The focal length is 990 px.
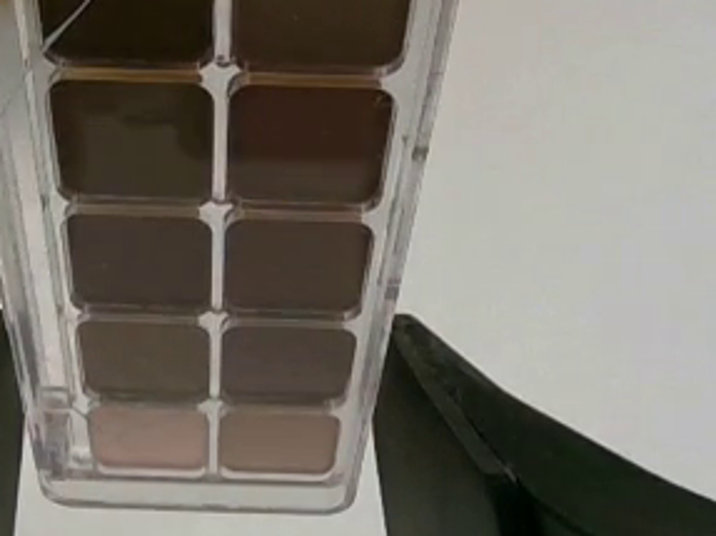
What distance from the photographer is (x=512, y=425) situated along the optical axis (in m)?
0.104

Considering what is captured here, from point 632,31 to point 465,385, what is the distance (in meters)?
0.256

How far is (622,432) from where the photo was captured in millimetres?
402

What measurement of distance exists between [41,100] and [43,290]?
32 mm

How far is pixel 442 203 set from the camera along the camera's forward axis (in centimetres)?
33.3

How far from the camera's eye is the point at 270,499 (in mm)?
169

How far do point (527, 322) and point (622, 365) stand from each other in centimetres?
4.9

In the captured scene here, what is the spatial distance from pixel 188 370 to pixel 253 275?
0.072 feet

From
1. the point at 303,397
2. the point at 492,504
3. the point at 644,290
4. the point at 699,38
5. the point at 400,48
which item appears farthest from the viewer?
the point at 644,290

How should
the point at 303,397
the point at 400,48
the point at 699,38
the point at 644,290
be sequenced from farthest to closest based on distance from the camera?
1. the point at 644,290
2. the point at 699,38
3. the point at 303,397
4. the point at 400,48

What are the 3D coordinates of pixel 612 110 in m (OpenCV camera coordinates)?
(0.086, -0.054, 0.348)

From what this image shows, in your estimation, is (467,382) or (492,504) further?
(467,382)

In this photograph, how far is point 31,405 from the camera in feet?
0.481

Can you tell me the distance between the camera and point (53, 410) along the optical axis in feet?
0.490

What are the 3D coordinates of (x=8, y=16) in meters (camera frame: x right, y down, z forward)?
(-0.038, -0.027, 0.101)

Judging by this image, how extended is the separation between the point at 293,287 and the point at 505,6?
0.209 metres

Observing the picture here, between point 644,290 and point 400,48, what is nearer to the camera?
point 400,48

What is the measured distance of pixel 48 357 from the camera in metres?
0.141

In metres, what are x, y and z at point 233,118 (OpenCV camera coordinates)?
(-0.015, -0.018, 0.114)

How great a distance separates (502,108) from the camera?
1.083ft

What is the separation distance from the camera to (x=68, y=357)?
0.142 m

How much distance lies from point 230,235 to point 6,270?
0.103ft

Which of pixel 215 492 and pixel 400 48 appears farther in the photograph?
pixel 215 492
